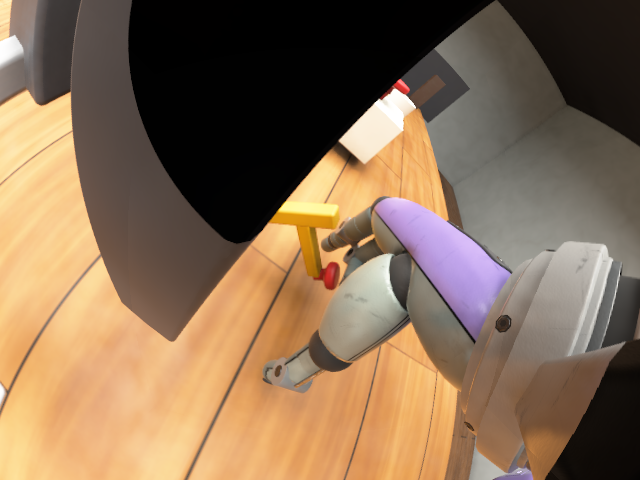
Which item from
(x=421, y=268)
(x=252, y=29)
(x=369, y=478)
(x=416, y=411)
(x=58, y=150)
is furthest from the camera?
(x=416, y=411)

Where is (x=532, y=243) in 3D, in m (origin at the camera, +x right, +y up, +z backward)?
(2.687, -0.044, -2.277)

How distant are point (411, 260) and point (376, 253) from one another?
7.5 centimetres

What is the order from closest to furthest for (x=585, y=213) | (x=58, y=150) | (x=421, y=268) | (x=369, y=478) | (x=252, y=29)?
(x=252, y=29) < (x=421, y=268) < (x=58, y=150) < (x=369, y=478) < (x=585, y=213)

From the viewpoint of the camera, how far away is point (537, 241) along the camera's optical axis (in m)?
2.217

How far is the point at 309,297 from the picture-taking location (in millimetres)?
205

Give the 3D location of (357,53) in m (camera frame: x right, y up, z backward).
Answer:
(0.005, 0.027, -0.028)

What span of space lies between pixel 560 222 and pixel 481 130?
2.529 m

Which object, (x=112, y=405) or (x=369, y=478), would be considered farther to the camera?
(x=369, y=478)

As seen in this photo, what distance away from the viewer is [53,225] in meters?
0.095

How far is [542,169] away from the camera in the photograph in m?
2.620

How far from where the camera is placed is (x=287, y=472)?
11.6cm

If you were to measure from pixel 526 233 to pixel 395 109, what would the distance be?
3353mm

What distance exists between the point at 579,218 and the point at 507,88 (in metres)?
2.792

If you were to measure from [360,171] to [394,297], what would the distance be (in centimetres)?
32.6

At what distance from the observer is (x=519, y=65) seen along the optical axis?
252.2 cm

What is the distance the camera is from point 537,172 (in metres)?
2.700

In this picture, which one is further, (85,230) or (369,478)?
(369,478)

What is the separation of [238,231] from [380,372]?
0.214m

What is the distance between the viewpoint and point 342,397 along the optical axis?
6.86 inches

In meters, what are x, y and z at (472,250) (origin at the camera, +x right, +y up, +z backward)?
(0.048, -0.003, -0.066)

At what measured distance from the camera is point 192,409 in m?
0.109

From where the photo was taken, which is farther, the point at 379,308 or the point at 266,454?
the point at 266,454
